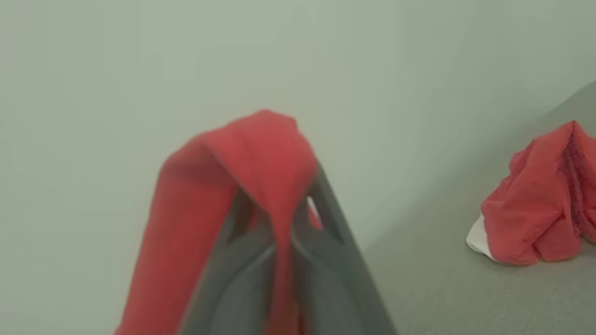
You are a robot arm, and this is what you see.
Give me the range from the camera to point (x=272, y=12). I need it in centimeters. Leave out the unit.
72.0
what depth is point (x=52, y=262) at
I need it in centimeters. Leave out the unit.
55.6
camera to point (x=577, y=157) distance pls
I need it in centimeters. Leave out the unit.
50.8
Tell me how far into the scene point (x=86, y=257) sits, measured from the camera. I need it in centimeters. Leave out the unit.
58.1
Which one is closer to the lens, point (x=575, y=77) or point (x=21, y=237), in this image?
point (x=21, y=237)
